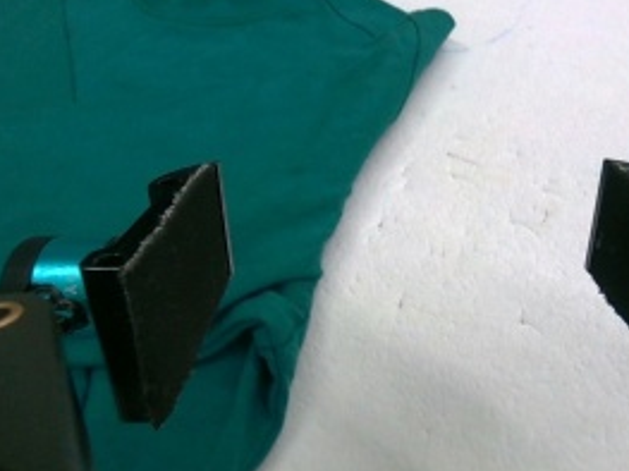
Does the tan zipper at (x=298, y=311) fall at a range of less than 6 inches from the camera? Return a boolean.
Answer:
not in view
